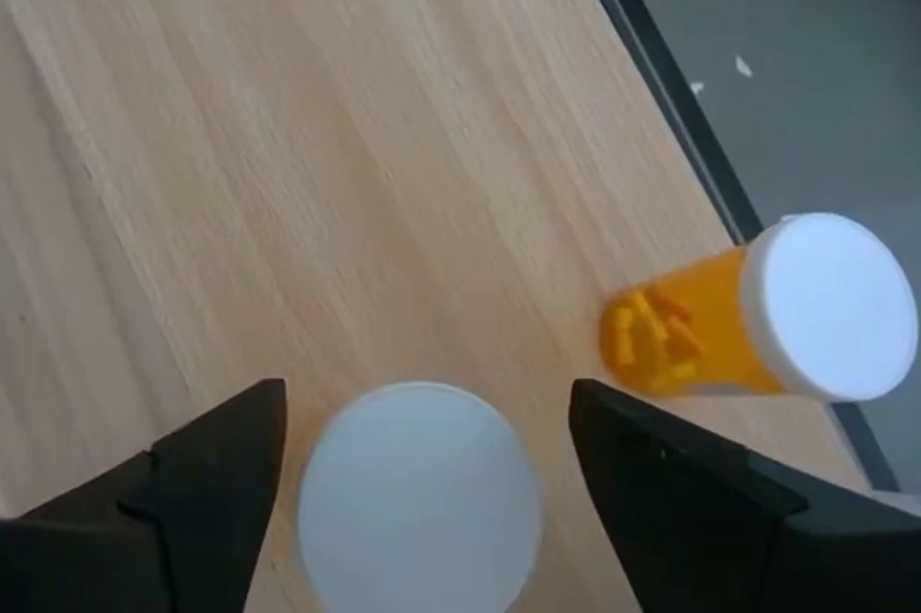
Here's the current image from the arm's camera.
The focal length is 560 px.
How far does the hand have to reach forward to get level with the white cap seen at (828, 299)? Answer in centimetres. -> 2 cm
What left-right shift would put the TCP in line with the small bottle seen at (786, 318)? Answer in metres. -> 0.08 m right
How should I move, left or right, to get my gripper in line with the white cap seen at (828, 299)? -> Right
